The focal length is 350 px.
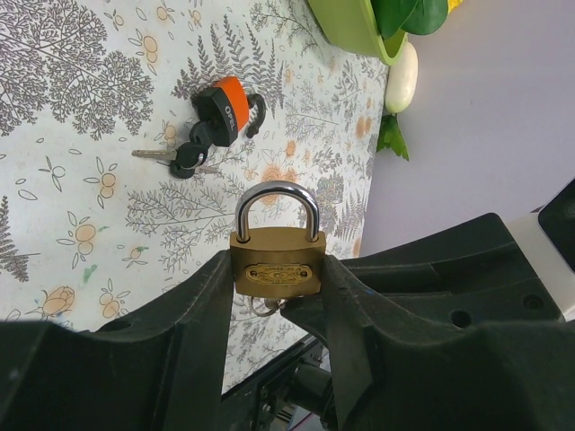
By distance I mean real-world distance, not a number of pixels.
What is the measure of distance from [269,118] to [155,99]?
0.146 meters

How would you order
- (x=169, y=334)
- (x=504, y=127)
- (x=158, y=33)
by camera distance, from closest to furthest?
(x=169, y=334) < (x=158, y=33) < (x=504, y=127)

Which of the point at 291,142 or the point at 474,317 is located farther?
the point at 291,142

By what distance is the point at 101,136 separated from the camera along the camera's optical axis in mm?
219

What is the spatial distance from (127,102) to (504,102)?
2.149 ft

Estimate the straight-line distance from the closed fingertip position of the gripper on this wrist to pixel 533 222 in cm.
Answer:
14.0

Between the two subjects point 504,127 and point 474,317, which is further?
point 504,127

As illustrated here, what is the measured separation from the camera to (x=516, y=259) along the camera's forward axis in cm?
17.5

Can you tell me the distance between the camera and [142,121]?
24.2cm

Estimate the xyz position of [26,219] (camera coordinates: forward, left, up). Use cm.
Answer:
(19.1, 13.9, 0.0)

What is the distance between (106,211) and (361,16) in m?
0.306

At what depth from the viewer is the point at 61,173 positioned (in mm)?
203

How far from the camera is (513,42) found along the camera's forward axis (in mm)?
616

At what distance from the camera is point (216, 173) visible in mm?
315

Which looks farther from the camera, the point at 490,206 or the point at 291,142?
the point at 490,206

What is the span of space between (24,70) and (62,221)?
83mm

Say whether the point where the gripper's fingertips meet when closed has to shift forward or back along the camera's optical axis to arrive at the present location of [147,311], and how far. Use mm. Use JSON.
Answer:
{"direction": "back", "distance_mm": 66}

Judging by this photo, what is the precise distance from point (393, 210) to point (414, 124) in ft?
0.584

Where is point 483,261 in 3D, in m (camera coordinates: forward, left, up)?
(0.177, -0.103, -0.022)

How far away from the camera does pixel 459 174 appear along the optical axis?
2.190 ft

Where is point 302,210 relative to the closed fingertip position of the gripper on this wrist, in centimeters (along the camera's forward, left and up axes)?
(32.4, -3.1, 2.9)

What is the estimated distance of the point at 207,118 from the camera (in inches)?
11.06

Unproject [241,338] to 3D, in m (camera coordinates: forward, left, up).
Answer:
(0.403, 0.045, -0.137)

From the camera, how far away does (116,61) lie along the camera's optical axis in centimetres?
21.8

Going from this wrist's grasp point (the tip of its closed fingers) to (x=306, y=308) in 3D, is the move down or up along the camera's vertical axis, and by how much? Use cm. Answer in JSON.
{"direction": "down", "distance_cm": 2.0}

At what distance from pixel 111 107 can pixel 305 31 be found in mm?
265

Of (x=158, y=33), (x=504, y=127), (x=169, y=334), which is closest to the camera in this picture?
(x=169, y=334)
